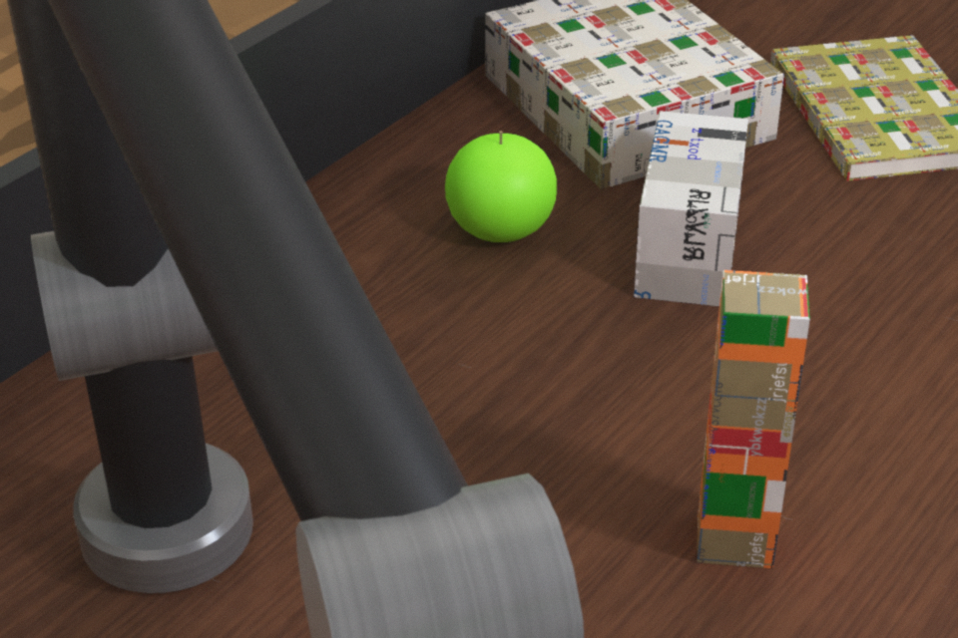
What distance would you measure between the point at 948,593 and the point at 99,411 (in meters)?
0.497

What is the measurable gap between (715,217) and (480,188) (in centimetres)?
17.4

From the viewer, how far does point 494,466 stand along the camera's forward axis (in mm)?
1041

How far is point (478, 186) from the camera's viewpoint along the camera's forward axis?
1187 mm

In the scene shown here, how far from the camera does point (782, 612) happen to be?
94.2cm

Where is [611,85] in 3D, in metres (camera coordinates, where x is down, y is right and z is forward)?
(-0.185, 0.105, 1.298)

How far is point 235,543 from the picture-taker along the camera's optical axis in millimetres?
965

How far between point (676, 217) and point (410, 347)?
20.4 centimetres

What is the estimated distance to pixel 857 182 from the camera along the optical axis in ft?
4.253

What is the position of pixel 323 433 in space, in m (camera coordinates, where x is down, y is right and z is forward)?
(0.041, -0.056, 0.587)

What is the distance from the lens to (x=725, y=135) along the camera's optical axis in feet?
3.943

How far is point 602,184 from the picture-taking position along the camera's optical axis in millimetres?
1289

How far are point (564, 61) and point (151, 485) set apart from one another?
22.17 inches

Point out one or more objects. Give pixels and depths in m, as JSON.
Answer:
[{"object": "book", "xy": [875, 105], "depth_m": 1.359}]

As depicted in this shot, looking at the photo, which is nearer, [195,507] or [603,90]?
[195,507]

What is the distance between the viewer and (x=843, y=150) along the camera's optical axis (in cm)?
130.5

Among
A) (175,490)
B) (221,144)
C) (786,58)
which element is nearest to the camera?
(221,144)

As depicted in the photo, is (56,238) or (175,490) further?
(175,490)
